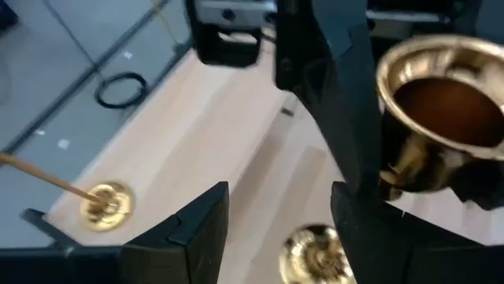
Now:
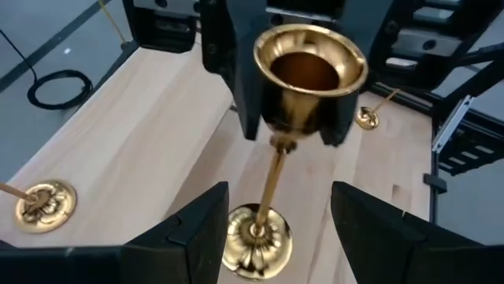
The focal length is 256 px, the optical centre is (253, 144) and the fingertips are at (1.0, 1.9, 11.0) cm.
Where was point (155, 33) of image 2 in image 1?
[219, 48]
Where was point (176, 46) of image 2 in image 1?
[240, 60]
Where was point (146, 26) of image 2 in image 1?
[211, 41]
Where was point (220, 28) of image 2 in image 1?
[298, 40]
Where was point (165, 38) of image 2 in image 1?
[229, 52]
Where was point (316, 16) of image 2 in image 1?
[418, 15]
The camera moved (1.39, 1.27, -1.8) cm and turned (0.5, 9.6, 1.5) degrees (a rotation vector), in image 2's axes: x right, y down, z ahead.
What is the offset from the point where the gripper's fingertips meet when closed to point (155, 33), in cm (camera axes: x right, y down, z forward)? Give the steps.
In image 1: (219, 48)
Lens distortion: small, but there's too little parallax to triangulate reliably
Depth by eye ~ 15.4 cm
Right of the camera = (x - centre x) * depth / focal length = (155 - 253) * 15.4 / 256 = -5.9 cm
Down from the camera = (y - centre y) * depth / focal length = (33 - 144) * 15.4 / 256 = -6.7 cm
From the fingertips = (right, down, depth) - fingertips = (-5.9, -6.7, 15.4) - (1.0, 1.9, 11.0) = (-6.9, -8.6, 4.4) cm
Between the fingers? no
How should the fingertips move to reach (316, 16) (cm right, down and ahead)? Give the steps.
In image 1: (418, 15)
Lens distortion: small
Corrected for the turn = (418, 15) rotated by (-0.5, -9.6, -1.5) degrees = (359, 25)
Disparity in x = 359 - 316 = 43 px
Pixels from centre = 359 - 253 = 106 px
Depth = (focal length * move right - pixels from centre * move ahead) / disparity = (256 * 1.39 - 106 * (-1.8)) / 43 = (355.84 - (-190.8)) / 43 = 546.64 / 43 = 12.7 cm
Right of the camera = (x - centre x) * depth / focal length = (316 - 253) * 12.7 / 256 = 3.1 cm
Down from the camera = (y - centre y) * depth / focal length = (16 - 144) * 12.7 / 256 = -6.3 cm
From the fingertips = (right, down, depth) - fingertips = (3.1, -6.3, 12.7) - (1.0, 1.9, 11.0) = (2.1, -8.2, 1.7) cm
Between the fingers? no
